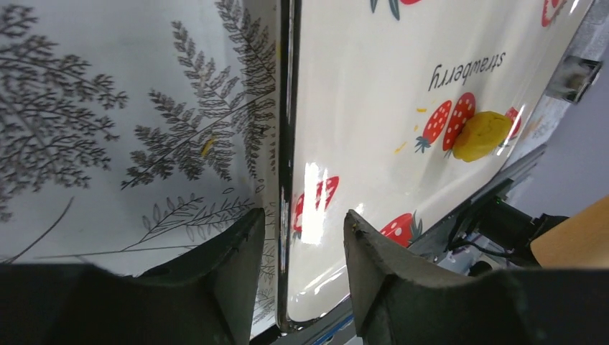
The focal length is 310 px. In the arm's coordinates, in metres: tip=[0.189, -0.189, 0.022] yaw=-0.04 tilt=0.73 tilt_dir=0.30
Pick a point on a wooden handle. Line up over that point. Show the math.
Wooden handle: at (572, 246)
Going straight down, the gripper lands at: (293, 207)
Offset right in the picture: about 0.153 m
Offset up in the picture: about -0.055 m
Picture right, in the arm's axes = (cos(yaw), sin(yaw)) = (cos(-0.04), sin(-0.04)) = (0.999, -0.040)
Picture up, in the arm's axes = (-sin(yaw), cos(yaw)) = (0.040, 0.999)
Move = offset right * picture right + offset up * picture up = 0.153 * (0.999, -0.040) + (-0.055) * (0.040, 0.999) = (0.151, -0.061) m
Goal = tip + move = (0.189, -0.189) + (0.151, -0.061) = (0.340, -0.250) m
Distance to move = sqrt(0.151^2 + (-0.061)^2) = 0.163 m
Lined up before moving (within 0.02 m)? 0.163 >= 0.02, so no
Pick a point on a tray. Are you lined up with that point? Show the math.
Tray: at (406, 64)
Going straight down, the gripper lands at: (293, 207)
Offset right in the picture: about 0.081 m
Offset up in the picture: about 0.053 m
Picture right, in the arm's axes = (cos(yaw), sin(yaw)) = (cos(-0.04), sin(-0.04)) = (0.999, -0.040)
Picture up, in the arm's axes = (-sin(yaw), cos(yaw)) = (0.040, 0.999)
Move = offset right * picture right + offset up * picture up = 0.081 * (0.999, -0.040) + 0.053 * (0.040, 0.999) = (0.083, 0.050) m
Goal = tip + move = (0.189, -0.189) + (0.083, 0.050) = (0.272, -0.139) m
Distance to move = sqrt(0.083^2 + 0.050^2) = 0.097 m
Lined up (within 0.02 m)? 0.097 >= 0.02, so no
